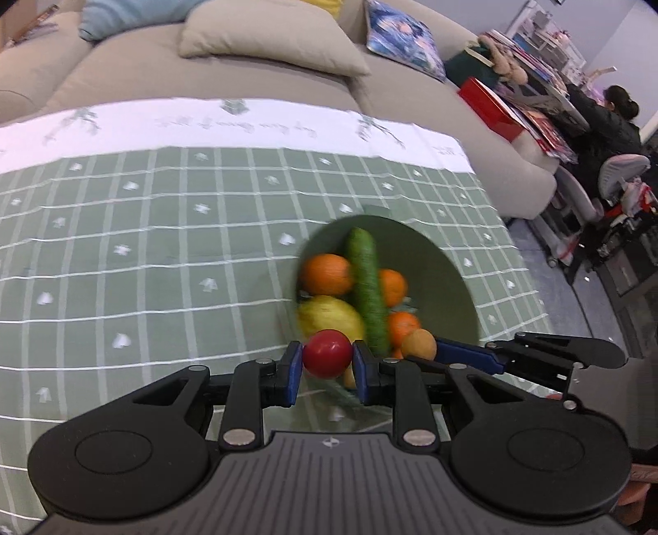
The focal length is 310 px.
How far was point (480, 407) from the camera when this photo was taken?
0.067m

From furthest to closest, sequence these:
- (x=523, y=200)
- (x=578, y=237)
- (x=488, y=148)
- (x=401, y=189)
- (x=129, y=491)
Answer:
1. (x=578, y=237)
2. (x=523, y=200)
3. (x=488, y=148)
4. (x=401, y=189)
5. (x=129, y=491)

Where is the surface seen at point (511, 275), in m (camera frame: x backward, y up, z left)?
(-0.487, -0.002, -0.328)

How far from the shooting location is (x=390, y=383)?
0.099m

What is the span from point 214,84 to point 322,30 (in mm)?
343

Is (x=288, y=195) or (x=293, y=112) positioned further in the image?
(x=293, y=112)

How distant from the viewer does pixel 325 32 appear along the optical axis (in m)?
0.593

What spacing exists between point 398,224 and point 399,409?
10.46 inches

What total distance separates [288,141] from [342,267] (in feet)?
0.922

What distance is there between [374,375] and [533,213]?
1435mm

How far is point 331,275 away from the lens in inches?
10.60

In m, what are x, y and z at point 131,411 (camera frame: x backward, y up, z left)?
(-0.060, -0.035, 0.051)

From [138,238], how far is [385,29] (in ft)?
3.362

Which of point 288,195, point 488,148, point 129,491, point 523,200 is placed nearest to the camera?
point 129,491

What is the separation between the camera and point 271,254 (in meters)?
0.336

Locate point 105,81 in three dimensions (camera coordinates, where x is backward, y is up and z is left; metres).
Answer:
(-0.395, 0.389, 0.453)

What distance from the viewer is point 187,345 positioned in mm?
256

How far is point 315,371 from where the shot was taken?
0.143 m

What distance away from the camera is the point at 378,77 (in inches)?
28.79

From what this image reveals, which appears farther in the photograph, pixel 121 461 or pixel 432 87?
pixel 432 87

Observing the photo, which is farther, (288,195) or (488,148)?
(488,148)

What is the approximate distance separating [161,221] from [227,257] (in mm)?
91

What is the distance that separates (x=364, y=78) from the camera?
2.291 ft
